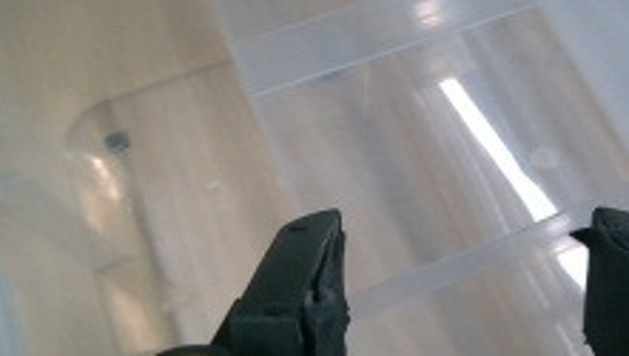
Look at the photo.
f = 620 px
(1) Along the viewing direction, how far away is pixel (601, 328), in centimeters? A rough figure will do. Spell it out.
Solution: eight centimetres
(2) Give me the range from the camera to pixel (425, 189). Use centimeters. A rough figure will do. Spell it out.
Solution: thirty-two centimetres
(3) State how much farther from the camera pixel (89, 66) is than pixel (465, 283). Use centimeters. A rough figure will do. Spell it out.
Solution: eight centimetres
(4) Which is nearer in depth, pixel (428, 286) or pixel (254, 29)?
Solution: pixel (428, 286)
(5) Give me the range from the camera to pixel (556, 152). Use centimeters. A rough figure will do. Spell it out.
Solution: thirty-two centimetres
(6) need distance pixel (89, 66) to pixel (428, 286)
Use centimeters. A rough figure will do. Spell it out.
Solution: twenty-three centimetres
